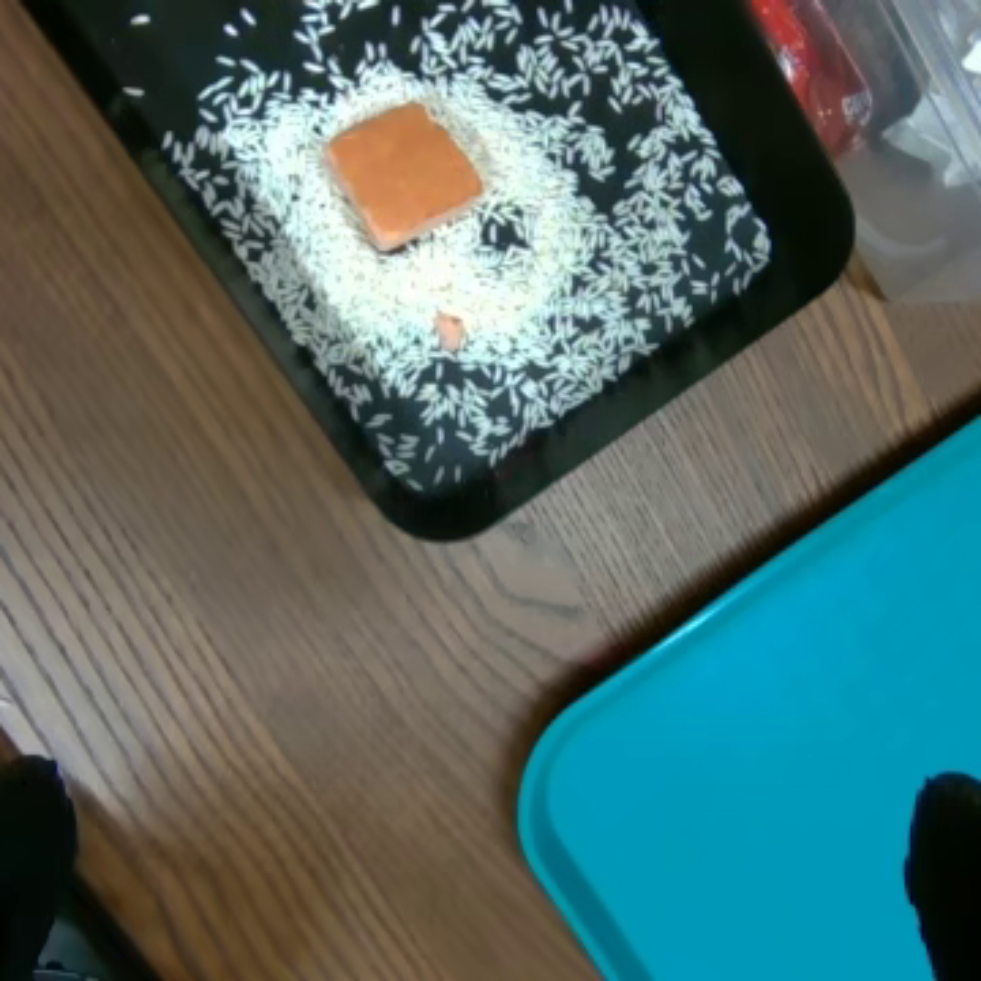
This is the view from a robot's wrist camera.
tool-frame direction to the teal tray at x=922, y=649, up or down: down
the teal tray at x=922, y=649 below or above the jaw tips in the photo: above
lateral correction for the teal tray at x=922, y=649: right by 175 millimeters
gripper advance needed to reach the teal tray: 224 millimeters
